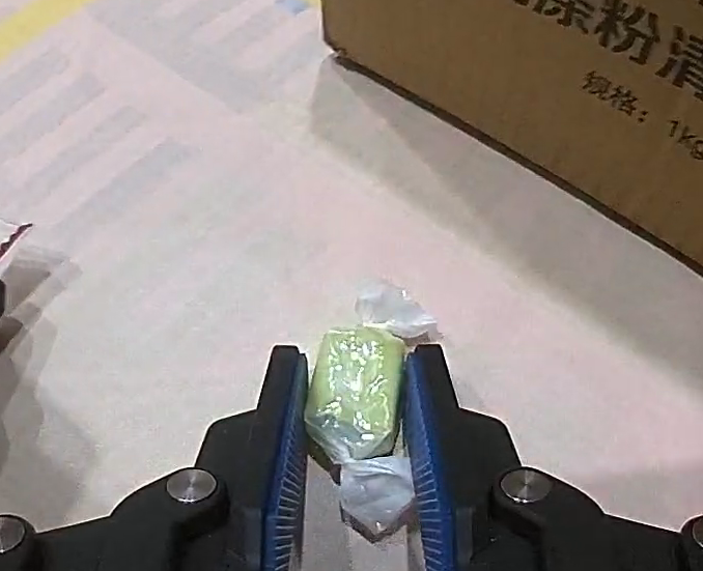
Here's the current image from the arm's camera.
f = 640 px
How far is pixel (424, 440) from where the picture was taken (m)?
0.092 m from the camera.

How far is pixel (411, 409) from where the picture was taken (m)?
0.109 m from the camera.

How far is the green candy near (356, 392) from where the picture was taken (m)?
0.118 m from the camera.

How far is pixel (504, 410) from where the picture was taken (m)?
0.131 m from the camera.

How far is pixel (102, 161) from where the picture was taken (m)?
0.170 m from the camera.

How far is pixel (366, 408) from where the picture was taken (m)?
0.116 m from the camera.

